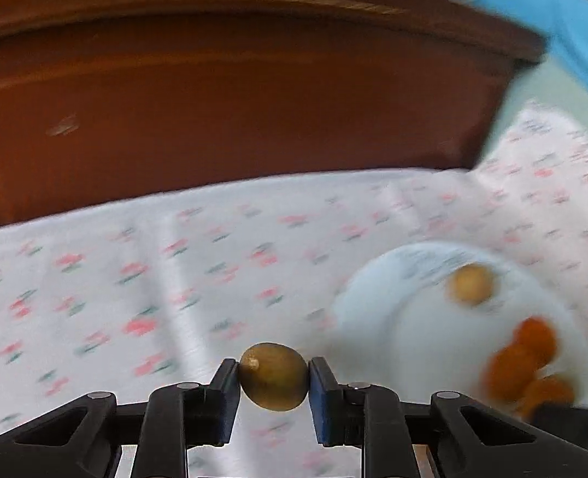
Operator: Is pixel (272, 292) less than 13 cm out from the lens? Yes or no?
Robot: no
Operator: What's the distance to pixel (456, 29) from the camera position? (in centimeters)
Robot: 25.7
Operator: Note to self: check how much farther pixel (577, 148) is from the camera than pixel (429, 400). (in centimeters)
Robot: 9.6
